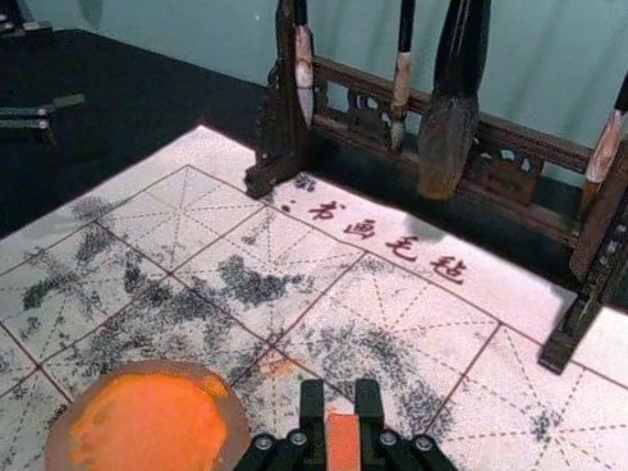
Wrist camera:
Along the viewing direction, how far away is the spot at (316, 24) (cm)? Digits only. 48.2
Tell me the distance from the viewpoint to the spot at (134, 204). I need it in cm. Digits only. 41.6
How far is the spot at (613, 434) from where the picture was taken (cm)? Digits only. 24.9
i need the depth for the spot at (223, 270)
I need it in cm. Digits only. 35.2
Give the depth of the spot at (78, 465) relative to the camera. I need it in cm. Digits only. 23.8
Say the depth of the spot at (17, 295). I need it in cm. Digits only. 34.6
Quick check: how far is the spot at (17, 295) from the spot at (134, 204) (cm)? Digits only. 11.2
